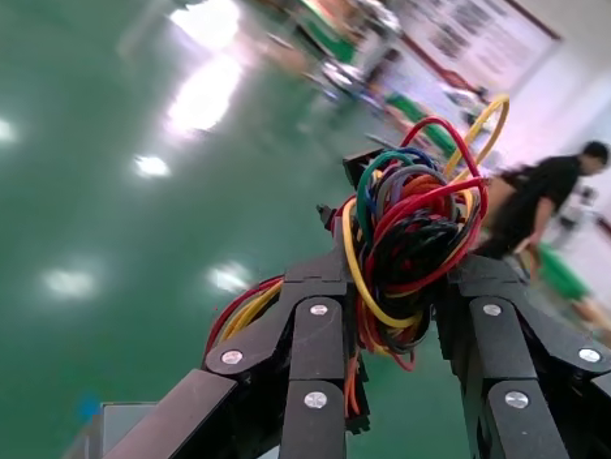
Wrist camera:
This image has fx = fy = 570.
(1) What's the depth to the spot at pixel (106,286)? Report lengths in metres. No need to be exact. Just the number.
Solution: 2.1
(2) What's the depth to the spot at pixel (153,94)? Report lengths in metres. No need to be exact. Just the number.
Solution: 3.6
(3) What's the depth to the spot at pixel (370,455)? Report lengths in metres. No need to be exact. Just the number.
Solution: 2.3
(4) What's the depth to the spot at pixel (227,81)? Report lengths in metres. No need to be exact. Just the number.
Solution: 4.8
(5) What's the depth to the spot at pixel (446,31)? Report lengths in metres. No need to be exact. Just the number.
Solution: 7.4
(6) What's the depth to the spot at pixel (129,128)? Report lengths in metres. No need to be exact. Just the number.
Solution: 3.1
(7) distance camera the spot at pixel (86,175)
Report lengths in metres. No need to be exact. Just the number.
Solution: 2.6
